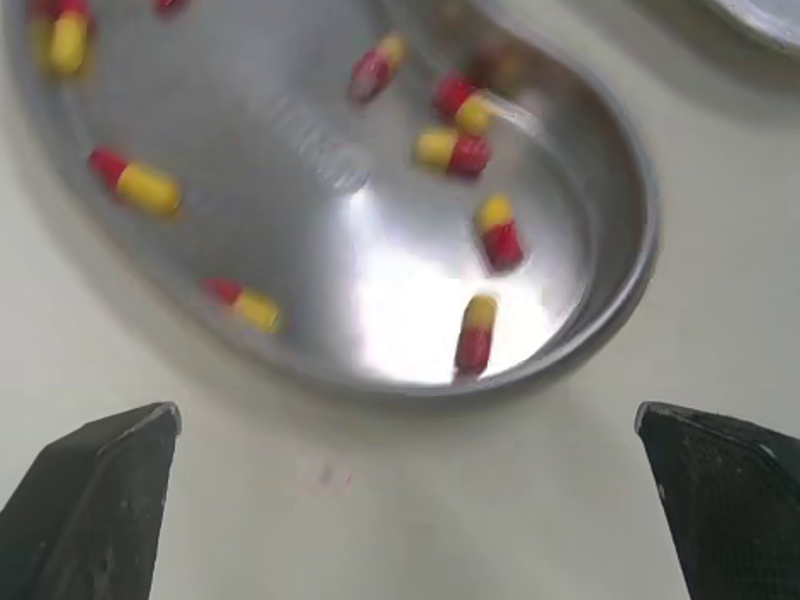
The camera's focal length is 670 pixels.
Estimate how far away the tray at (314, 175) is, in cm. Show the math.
True size ≈ 14.2 cm
Opposite edges: (61, 175), (651, 175)
Size in the image = 651 - 61 = 590 px
Depth = focal length × true size / size in the image = 670 × 14.2 / 590 = 16.1 cm
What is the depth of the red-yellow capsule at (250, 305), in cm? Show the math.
True size ≈ 2.0 cm
Opposite edges: (211, 279), (278, 324)
Size in the image = √((278 - 211)² + (324 - 279)²) = 81 px
Depth = focal length × true size / size in the image = 670 × 2.0 / 81 = 16.5 cm
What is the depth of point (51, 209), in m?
0.16
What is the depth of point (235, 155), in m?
0.17
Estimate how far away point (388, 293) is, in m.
0.16
